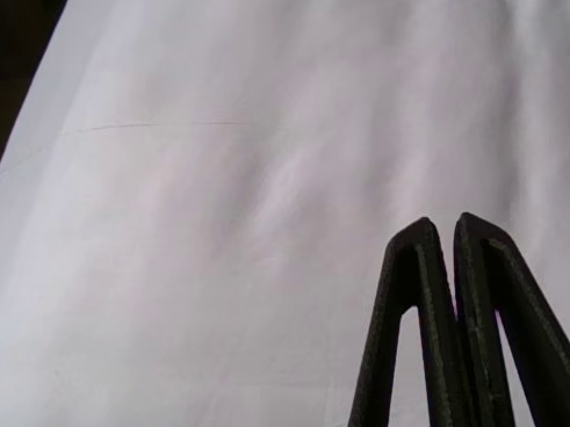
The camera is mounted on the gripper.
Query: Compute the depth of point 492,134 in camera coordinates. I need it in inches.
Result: around 15.5 inches
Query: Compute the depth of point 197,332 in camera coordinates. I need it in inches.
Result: around 13.5 inches
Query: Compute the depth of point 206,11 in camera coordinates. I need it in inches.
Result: around 18.9 inches
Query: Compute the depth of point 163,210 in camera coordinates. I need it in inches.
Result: around 15.1 inches
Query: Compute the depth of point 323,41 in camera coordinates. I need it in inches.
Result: around 17.9 inches
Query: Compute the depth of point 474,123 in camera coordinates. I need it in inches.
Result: around 15.7 inches
